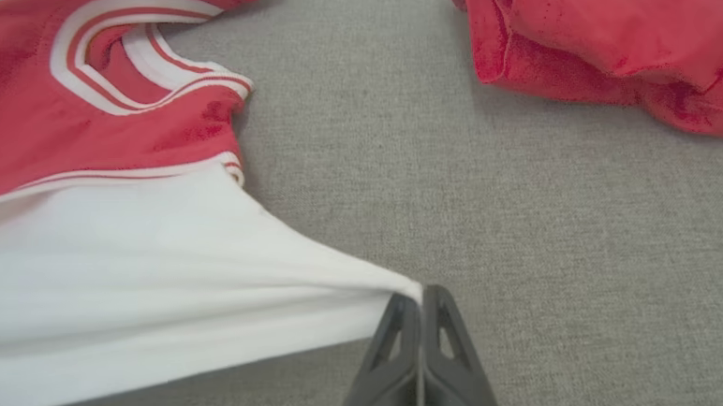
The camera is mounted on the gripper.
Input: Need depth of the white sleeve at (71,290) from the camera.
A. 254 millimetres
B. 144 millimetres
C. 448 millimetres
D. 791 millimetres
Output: B
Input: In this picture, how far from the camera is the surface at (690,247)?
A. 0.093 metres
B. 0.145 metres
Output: B
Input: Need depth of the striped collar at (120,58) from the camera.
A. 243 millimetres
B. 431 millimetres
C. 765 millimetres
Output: A
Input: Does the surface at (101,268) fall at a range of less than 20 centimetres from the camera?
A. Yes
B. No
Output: A
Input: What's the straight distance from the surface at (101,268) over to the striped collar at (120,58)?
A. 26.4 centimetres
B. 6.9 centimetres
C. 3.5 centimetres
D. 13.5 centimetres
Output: D
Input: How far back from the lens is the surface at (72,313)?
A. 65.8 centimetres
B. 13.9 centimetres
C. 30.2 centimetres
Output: B
